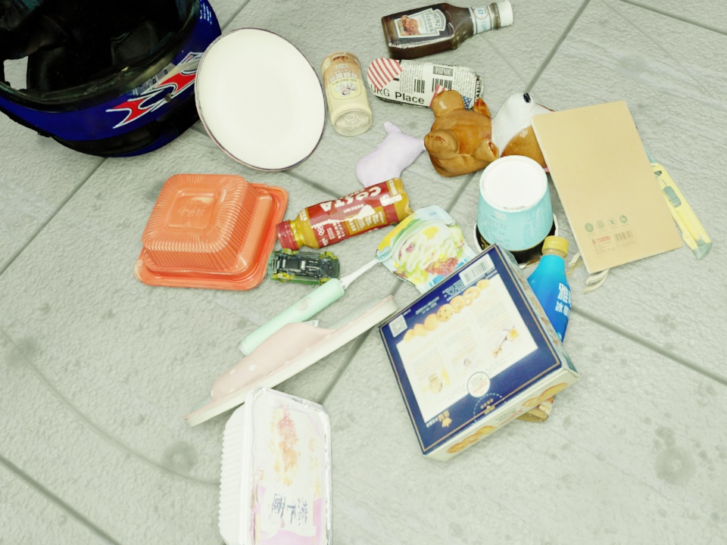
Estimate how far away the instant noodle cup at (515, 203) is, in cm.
85.4
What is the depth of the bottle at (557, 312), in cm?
80.7
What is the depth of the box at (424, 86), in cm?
97.9
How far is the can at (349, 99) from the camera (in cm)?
100.0
